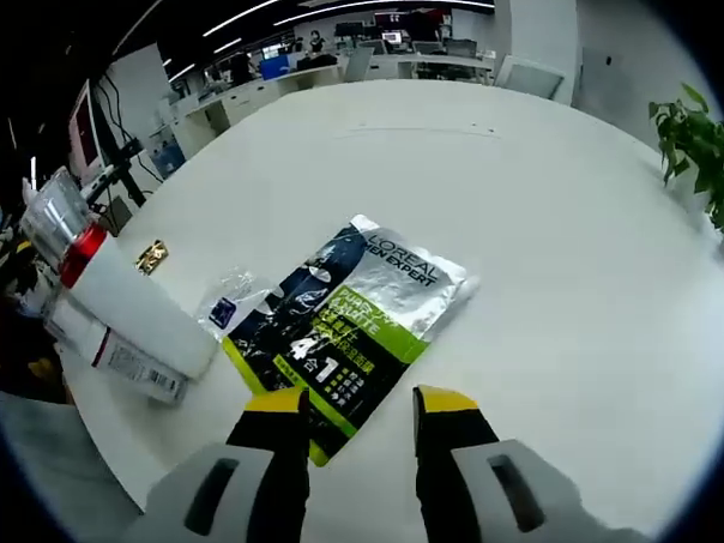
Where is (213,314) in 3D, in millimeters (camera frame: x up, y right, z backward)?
(-35, -123, -183)

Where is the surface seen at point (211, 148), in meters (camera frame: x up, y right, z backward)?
(0.332, -0.401, -0.531)

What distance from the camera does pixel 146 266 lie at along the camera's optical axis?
24.9 centimetres

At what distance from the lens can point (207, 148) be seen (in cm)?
54.3

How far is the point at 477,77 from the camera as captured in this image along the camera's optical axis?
2052mm

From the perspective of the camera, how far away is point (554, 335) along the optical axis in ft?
0.432

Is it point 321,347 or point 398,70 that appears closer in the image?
point 321,347

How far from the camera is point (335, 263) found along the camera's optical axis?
0.638 ft

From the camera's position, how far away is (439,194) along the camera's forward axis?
9.33 inches

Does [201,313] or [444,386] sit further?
[201,313]

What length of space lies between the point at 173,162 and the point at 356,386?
398.7cm

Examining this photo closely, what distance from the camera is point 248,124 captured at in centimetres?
60.3

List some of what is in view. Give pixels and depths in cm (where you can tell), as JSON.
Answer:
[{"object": "small clear sachet", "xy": [228, 306]}, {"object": "flat foil packet", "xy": [343, 326], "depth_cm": 15.8}]

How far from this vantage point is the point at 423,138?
0.331 metres

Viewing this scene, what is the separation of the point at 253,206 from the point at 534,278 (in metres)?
0.297

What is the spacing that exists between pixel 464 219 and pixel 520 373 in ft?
0.455

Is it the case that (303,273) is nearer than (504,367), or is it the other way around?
(504,367)

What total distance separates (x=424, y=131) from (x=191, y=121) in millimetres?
3504
